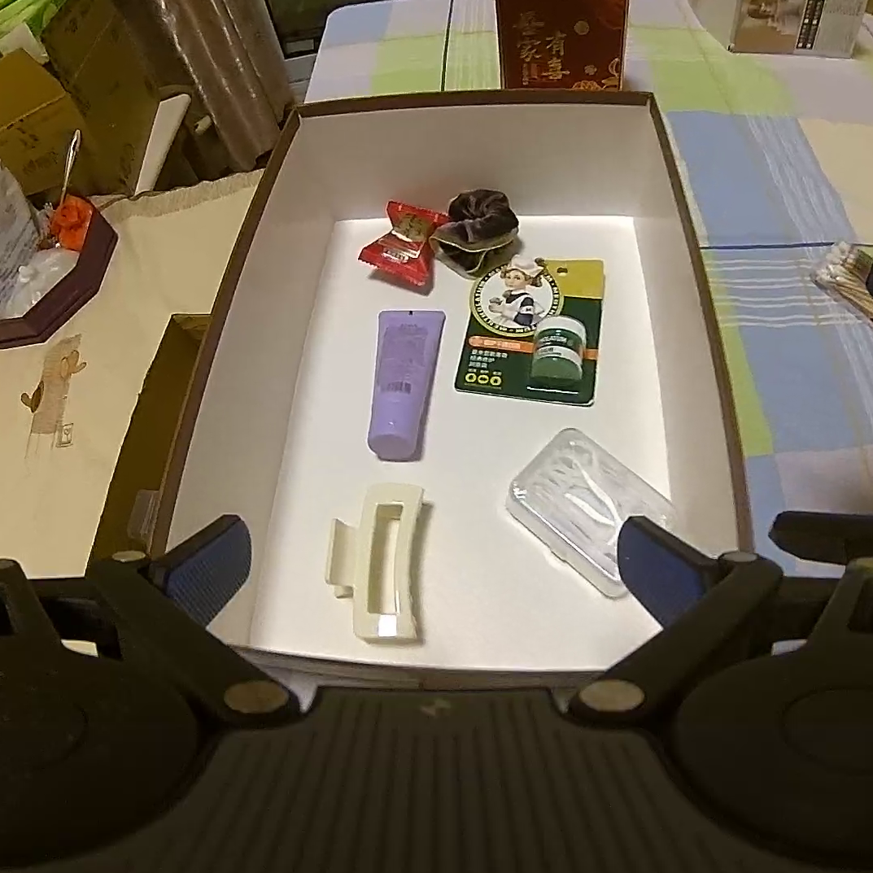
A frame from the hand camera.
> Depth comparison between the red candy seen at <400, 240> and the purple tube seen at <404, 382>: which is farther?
The red candy.
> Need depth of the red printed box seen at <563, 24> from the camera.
41.9 centimeters.
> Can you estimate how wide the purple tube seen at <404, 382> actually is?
3.5 centimeters.
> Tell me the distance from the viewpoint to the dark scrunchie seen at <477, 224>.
41.0 centimeters.
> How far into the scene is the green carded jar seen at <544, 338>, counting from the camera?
36.8 centimeters.
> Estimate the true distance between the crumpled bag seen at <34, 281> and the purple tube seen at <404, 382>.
80.5 centimeters.
